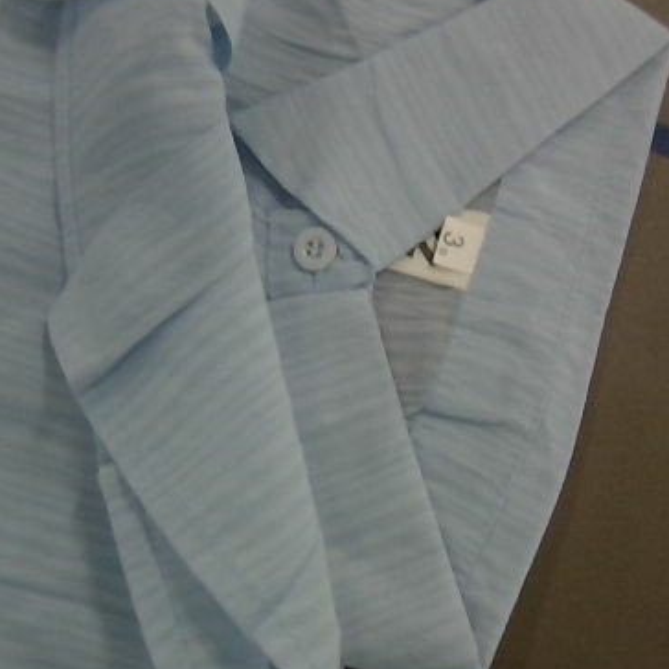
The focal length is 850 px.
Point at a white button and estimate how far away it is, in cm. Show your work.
Pixel: (317, 247)
Opposite edges: (307, 228), (321, 270)
Apparent size = sqrt((321 - 307)^2 + (270 - 228)^2) = 44 px
Actual size ≈ 1.3 cm
Depth = focal length * actual size / apparent size = 850 * 1.3 / 44 = 25.1 cm
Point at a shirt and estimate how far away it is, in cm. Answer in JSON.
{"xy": [79, 440], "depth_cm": 22.4}
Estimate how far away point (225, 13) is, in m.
0.23
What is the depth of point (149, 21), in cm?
22.7
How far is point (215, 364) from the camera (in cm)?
20.6
